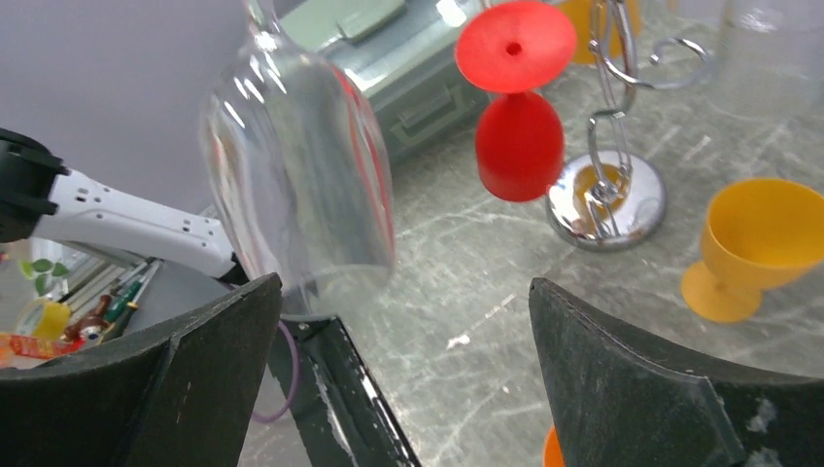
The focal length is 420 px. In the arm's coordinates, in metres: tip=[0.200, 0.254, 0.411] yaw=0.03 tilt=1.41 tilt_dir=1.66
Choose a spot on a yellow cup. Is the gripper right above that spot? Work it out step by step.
Yellow cup: pixel (762, 237)
Spot straight below the gripper: (544, 414)
Gap right in the picture: about 0.225 m
Gap up in the picture: about 0.126 m
Picture right, in the arm's axes = (cos(yaw), sin(yaw)) = (cos(0.03), sin(0.03)) = (1.000, 0.030)
Picture up, in the arm's axes = (-sin(yaw), cos(yaw)) = (-0.030, 1.000)
Move = gap right * picture right + gap up * picture up = 0.225 * (1.000, 0.030) + 0.126 * (-0.030, 1.000) = (0.221, 0.133) m
Goal = tip + move = (0.200, 0.254) + (0.221, 0.133) = (0.421, 0.387) m
Distance to move = sqrt(0.221^2 + 0.133^2) = 0.258 m
Lined up (within 0.02 m)? 0.258 >= 0.02, so no
